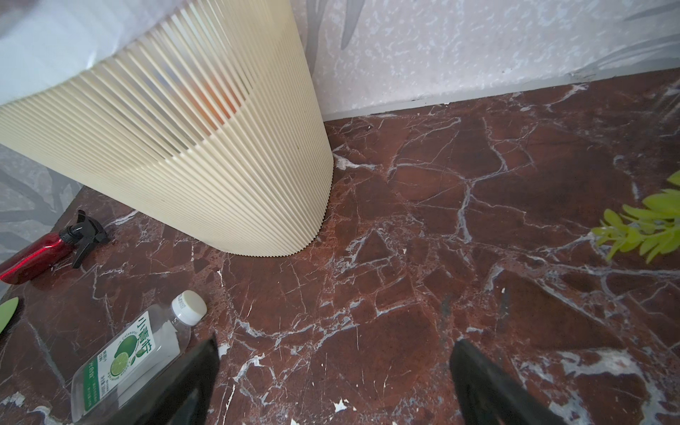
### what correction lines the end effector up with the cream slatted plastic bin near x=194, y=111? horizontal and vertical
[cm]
Left by 8.1 centimetres / up by 7.4 centimetres

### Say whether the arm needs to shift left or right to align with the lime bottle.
Left

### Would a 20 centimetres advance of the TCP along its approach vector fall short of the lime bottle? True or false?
False

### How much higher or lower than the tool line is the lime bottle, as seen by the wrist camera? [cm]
Down by 19.5 centimetres

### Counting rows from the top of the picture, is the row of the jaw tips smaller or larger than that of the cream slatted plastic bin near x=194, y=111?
Larger

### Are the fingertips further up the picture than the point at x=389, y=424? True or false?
True

